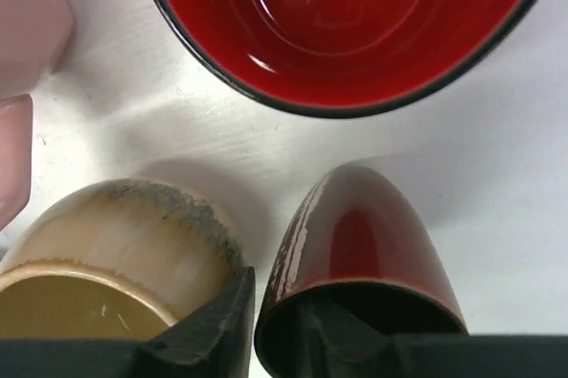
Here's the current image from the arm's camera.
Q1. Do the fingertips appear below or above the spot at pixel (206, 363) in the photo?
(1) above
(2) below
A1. 1

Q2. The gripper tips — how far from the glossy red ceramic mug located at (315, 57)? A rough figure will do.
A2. 4 in.

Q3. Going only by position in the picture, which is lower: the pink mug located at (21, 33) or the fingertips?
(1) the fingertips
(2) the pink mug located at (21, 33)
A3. 1

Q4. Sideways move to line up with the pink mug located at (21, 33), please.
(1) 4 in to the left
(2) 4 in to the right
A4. 1

